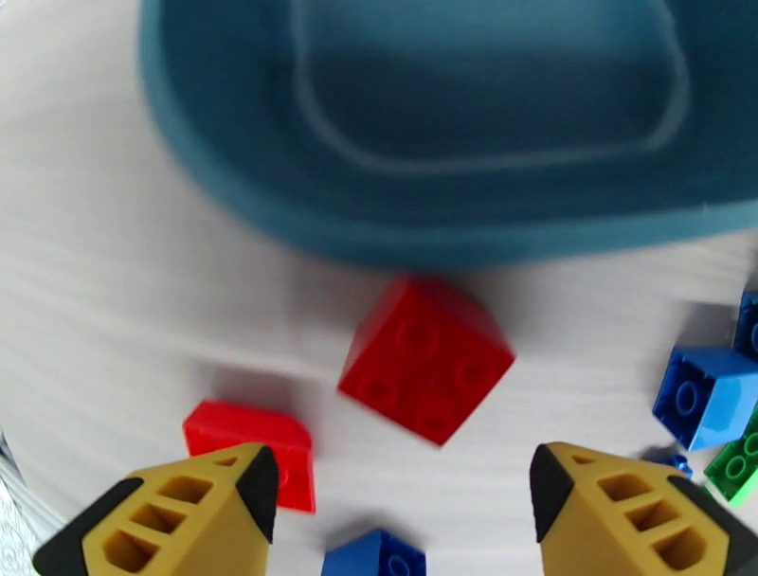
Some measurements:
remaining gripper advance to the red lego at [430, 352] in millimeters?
13 mm

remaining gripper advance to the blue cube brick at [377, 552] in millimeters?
11 mm

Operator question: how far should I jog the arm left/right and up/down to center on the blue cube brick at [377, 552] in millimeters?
8 mm to the left, then 77 mm down

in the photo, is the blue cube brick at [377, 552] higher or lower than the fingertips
lower

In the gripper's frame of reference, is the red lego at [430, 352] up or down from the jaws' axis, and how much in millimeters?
30 mm up

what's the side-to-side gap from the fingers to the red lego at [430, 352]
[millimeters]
7 mm to the right

